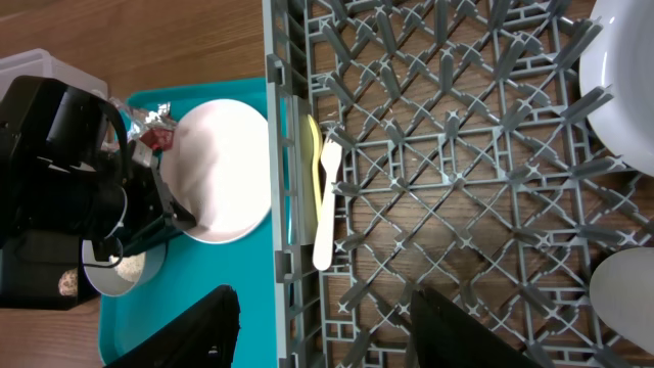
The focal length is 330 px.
<question>If you start at the white dish at 623,72 and move toward the plate at 220,169 in the picture, do you go down or up?
A. down
B. up</question>
<answer>A. down</answer>
<question>If someone dragged the red wrapper to the white dish at 623,72, would that drag bring the object closer to the camera or farther from it?
A. closer
B. farther</question>
<answer>A. closer</answer>
<question>To line up with the red wrapper, should the gripper sidestep left or right?
A. left
B. right</question>
<answer>A. left</answer>
<question>So to get the plate at 220,169 to the white dish at 623,72, are we moving it closer to the camera or farther from the camera?
A. closer
B. farther</question>
<answer>A. closer</answer>
<question>State which way the white dish at 623,72 must move sideways for it to be horizontally centred in the photo.
A. right
B. left</question>
<answer>B. left</answer>
<question>Which way, right or left, should the plate at 220,169 be shifted to be centred horizontally in the image?
A. right
B. left</question>
<answer>A. right</answer>
